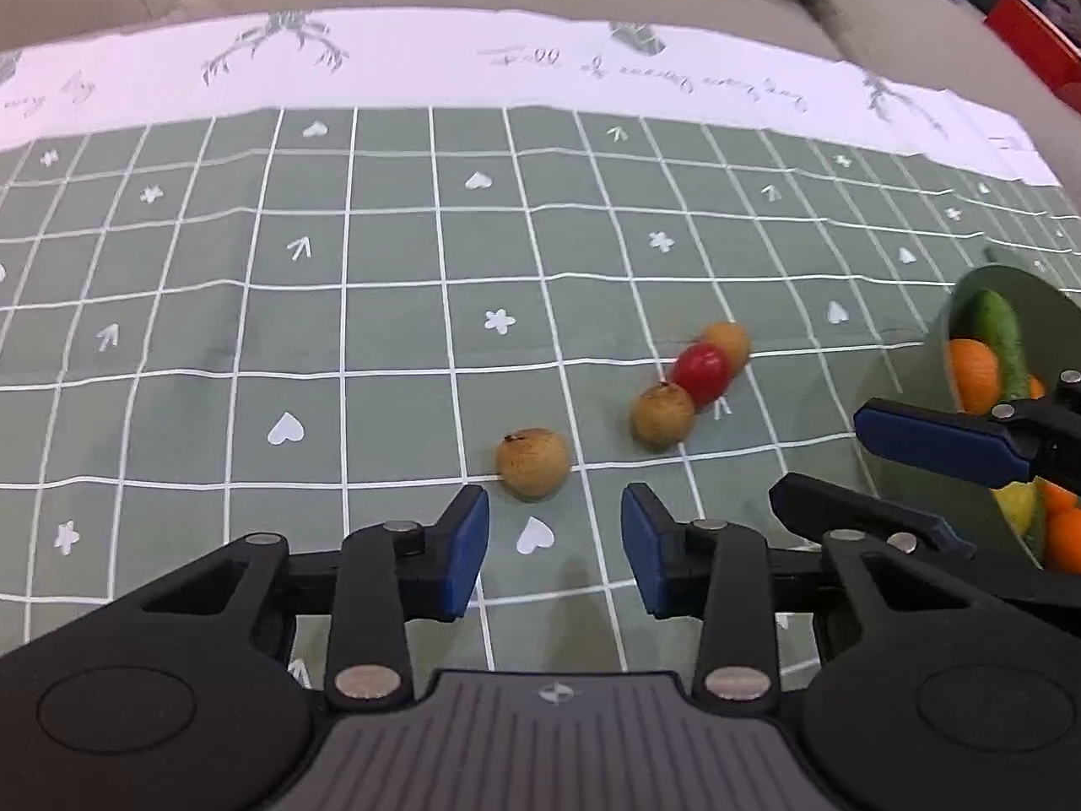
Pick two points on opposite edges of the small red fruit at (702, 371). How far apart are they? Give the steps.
Physical span ~ 2.5 cm
Edge pixels: (682, 352), (723, 392)
Span in pixels = sqrt((723 - 682)**2 + (392 - 352)**2) = 57 px
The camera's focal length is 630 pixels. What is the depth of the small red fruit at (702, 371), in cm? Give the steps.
Depth = focal length * physical span / span in pixels = 630 * 2.5 / 57 = 27.6 cm
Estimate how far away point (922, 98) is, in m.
0.564
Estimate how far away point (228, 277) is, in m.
0.271
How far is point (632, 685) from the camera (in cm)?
6.1
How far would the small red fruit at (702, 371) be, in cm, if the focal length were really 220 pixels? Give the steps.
Depth = focal length * physical span / span in pixels = 220 * 2.5 / 57 = 9.6 cm
